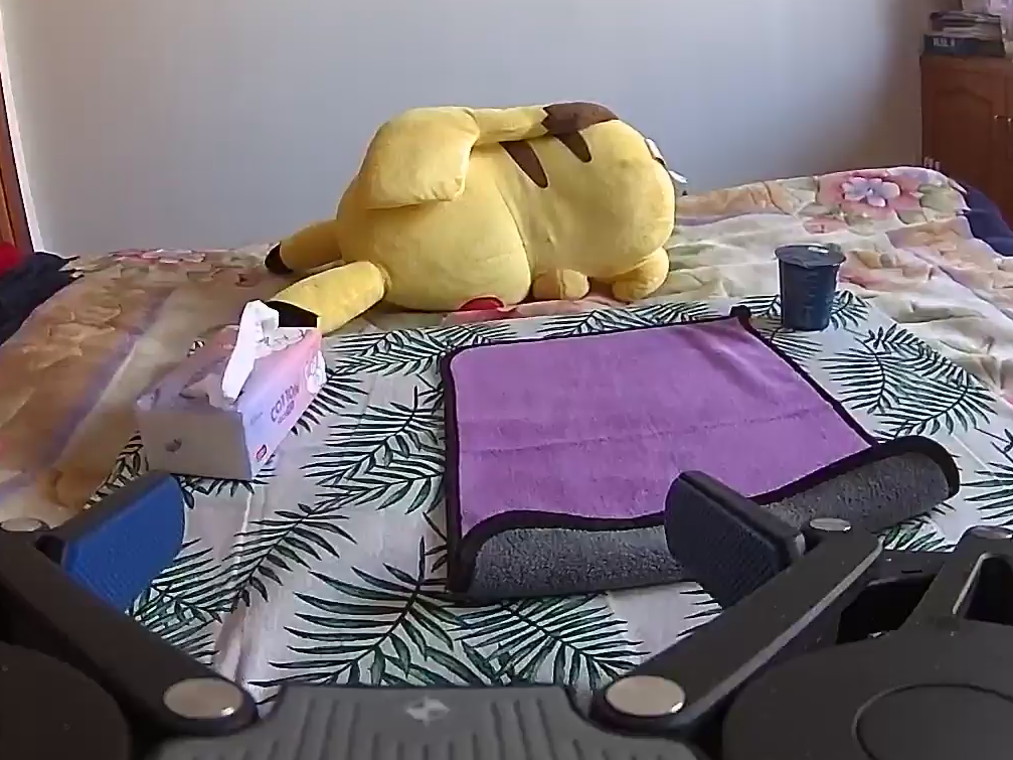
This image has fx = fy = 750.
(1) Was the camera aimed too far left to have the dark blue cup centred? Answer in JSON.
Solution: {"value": "yes"}
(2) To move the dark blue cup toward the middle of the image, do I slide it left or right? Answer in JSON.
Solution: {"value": "left"}
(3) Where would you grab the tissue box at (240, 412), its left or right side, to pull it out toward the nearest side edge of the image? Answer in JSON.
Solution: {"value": "left"}
